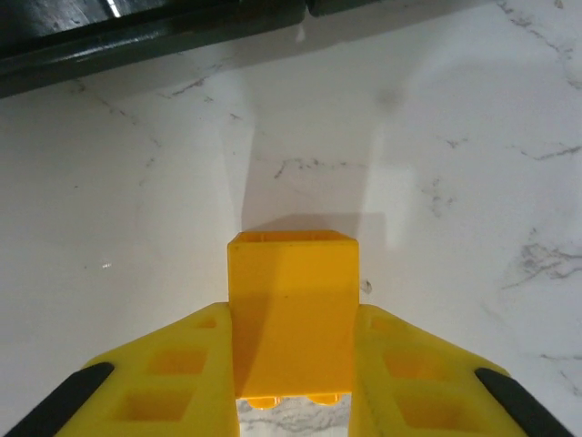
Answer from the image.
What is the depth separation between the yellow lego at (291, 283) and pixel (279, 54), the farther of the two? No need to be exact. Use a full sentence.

Seen from the camera, pixel (279, 54) lies further off than the yellow lego at (291, 283) by about 32 millimetres.

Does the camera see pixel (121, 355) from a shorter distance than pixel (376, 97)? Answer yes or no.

Yes

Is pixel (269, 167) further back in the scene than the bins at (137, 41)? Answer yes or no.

Yes

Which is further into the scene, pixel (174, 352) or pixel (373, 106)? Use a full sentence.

As for pixel (174, 352) and pixel (373, 106), the farther away is pixel (373, 106).

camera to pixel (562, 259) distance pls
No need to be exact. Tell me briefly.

The z-distance from the camera to pixel (562, 259) is 123 millimetres.

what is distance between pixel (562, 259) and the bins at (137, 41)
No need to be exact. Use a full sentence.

A straight line from pixel (562, 259) to the bins at (137, 41) would be 149 millimetres long.

